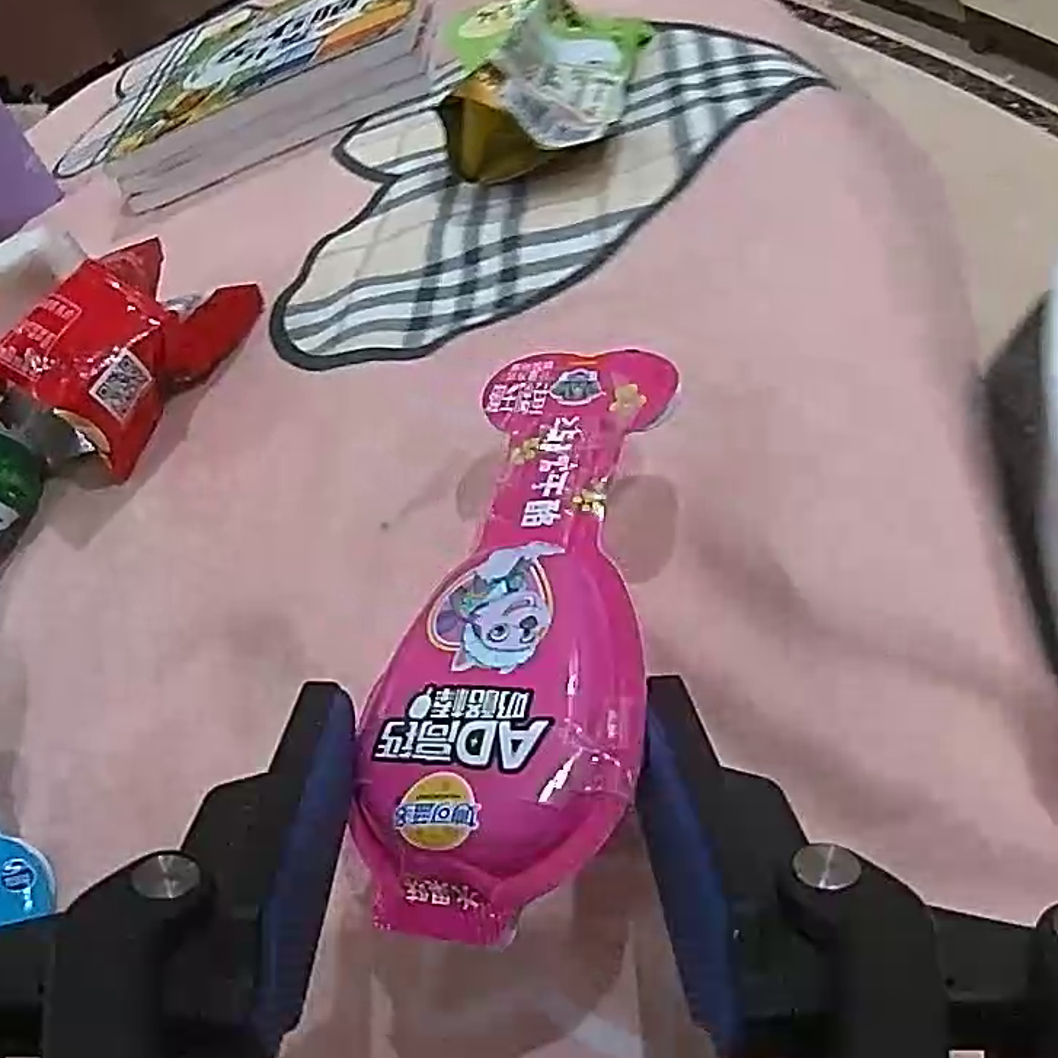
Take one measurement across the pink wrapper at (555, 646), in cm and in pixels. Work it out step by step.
Actual size ~ 3.2 cm
Opposite edges: (409, 631), (642, 656)
Apparent size = sqrt((642 - 409)**2 + (656 - 631)**2) = 234 px
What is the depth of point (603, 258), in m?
0.225
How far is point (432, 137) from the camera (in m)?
0.308
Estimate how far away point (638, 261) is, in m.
0.217
